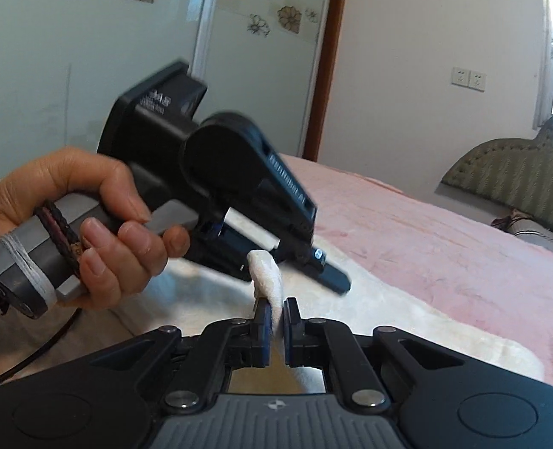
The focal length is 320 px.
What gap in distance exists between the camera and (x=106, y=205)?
170mm

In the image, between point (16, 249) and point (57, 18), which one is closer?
point (16, 249)

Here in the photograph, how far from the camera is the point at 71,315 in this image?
22.9cm

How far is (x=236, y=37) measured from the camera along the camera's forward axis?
1.124 metres

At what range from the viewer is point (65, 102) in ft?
2.344

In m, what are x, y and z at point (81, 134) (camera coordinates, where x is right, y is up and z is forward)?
(-0.579, 0.273, 0.792)

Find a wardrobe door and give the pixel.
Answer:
(109, 32)

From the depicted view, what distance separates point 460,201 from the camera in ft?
4.317

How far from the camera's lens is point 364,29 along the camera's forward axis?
1.434 meters

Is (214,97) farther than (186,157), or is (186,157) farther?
(214,97)

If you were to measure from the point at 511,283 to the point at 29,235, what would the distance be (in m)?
0.591

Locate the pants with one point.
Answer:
[407,320]

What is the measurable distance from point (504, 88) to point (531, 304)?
1221mm

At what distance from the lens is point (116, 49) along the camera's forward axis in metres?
0.773

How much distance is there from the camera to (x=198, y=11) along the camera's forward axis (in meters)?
0.925

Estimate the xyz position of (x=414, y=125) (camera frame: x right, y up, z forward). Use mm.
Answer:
(669, 485, 1400)

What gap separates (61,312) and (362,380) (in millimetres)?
271

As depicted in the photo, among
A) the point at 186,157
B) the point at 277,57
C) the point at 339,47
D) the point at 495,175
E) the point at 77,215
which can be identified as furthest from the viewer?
the point at 339,47

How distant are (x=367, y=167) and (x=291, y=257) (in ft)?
4.939
